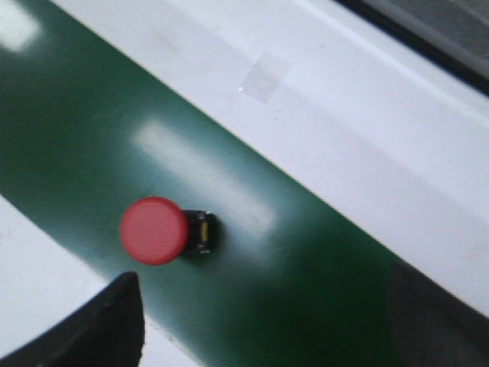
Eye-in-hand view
If the jaws kept going straight ahead, would they pass within 40 millimeters of the red button? no
Along the approach vector, what's the offset from the TCP to the red button? I need it in millimeters. 77 millimeters
